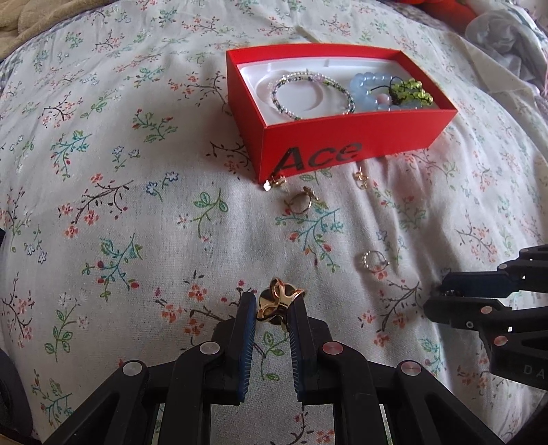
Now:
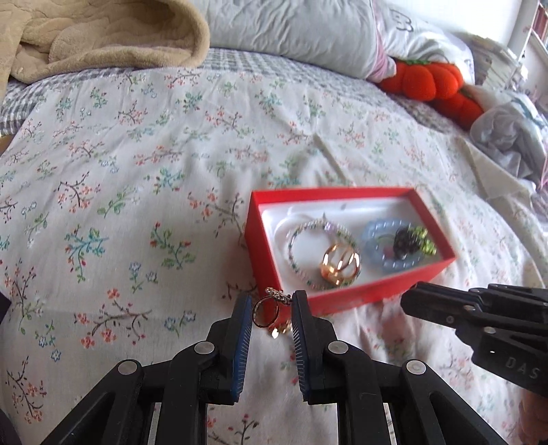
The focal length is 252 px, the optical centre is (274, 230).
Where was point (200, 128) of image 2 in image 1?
[178, 36]
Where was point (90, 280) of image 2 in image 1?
[74, 174]
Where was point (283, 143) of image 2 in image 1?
[264, 35]
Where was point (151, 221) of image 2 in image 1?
[133, 109]
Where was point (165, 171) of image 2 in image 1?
[144, 70]
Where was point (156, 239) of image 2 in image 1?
[138, 122]
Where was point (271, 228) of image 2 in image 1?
[252, 82]
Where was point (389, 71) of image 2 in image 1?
out of view
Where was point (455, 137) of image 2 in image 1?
[448, 33]
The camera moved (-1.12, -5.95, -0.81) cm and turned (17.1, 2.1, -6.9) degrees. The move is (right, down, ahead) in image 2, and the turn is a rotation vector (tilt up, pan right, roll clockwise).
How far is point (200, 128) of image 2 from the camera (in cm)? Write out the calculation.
Same point in image 1: (178, 36)
Lens distortion: too large to triangulate
Depth ≈ 35.1 cm
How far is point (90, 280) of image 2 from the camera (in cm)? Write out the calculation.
Same point in image 1: (74, 174)
Lens distortion: too large to triangulate
Depth ≈ 16.2 cm
